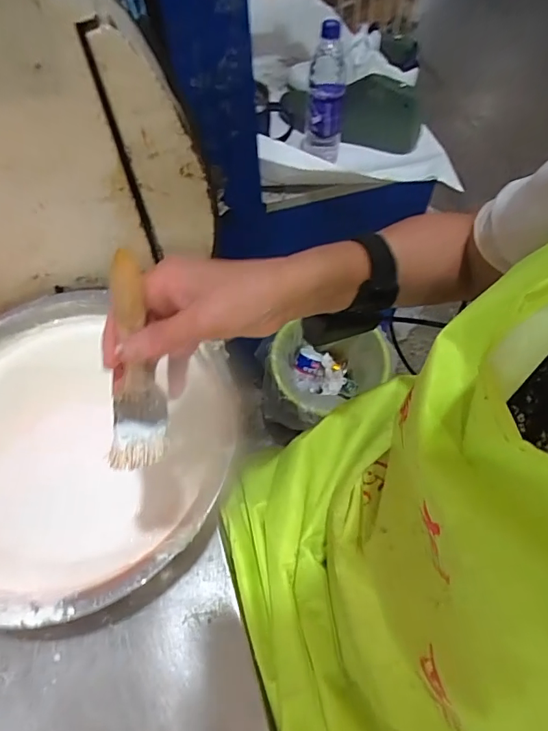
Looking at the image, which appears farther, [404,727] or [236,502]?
[236,502]

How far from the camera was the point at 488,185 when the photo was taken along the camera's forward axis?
5.301 ft

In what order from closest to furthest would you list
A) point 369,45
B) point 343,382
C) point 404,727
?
point 404,727, point 369,45, point 343,382

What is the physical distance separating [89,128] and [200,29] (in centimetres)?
21.7

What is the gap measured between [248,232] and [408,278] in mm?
524

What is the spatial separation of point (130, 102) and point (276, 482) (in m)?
0.384

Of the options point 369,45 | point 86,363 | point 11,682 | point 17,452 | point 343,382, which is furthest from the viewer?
point 343,382

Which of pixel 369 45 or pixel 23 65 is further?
pixel 369 45

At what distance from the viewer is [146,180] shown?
474 mm

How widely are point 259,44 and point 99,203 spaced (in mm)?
776

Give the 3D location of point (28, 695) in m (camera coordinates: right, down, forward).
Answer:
(-0.217, 0.292, 0.414)

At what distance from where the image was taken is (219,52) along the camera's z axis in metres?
0.573

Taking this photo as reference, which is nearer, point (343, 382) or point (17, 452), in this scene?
point (17, 452)

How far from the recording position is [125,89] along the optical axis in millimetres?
392

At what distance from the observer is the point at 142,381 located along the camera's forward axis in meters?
0.314

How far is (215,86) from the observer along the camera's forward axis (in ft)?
2.074

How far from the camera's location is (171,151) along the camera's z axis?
1.498ft

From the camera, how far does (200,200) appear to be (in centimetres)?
51.4

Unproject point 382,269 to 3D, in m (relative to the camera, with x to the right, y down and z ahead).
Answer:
(0.082, -0.073, 0.354)

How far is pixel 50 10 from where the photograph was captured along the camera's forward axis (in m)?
0.339

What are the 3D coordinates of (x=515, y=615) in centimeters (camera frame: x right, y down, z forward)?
(9.0, 9.3, 17.4)

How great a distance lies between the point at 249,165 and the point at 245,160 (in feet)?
0.043

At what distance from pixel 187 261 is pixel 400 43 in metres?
0.867
